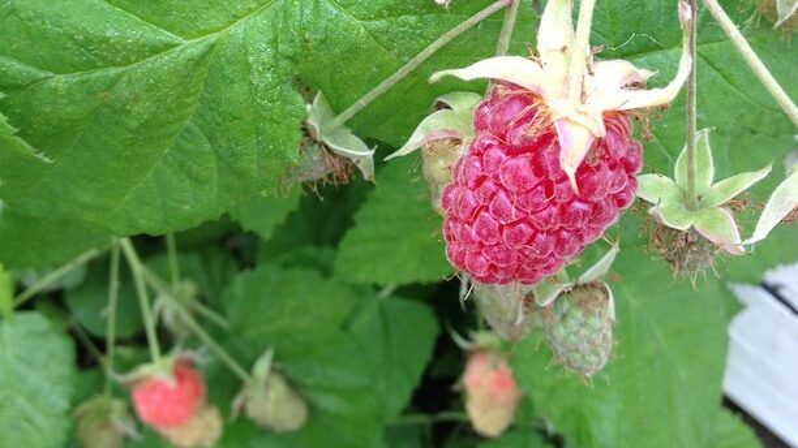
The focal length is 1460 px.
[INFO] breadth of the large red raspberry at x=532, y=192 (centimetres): 1.9
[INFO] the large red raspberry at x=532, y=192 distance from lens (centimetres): 15.9
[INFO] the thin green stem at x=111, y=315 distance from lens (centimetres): 24.8
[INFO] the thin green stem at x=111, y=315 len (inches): 1.0
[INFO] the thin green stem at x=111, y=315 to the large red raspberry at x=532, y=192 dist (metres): 0.111
